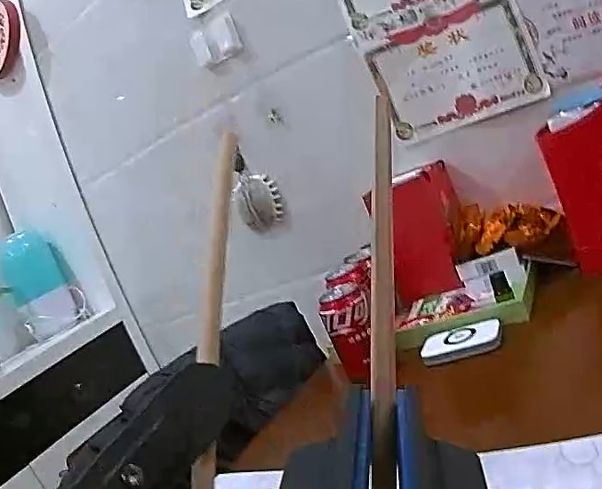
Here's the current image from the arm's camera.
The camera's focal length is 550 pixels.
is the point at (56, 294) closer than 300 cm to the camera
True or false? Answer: True
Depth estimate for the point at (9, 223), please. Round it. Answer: 148 cm
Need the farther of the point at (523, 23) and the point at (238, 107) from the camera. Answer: The point at (238, 107)
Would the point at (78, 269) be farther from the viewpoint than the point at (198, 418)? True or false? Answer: True
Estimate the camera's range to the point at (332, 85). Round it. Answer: 95 cm
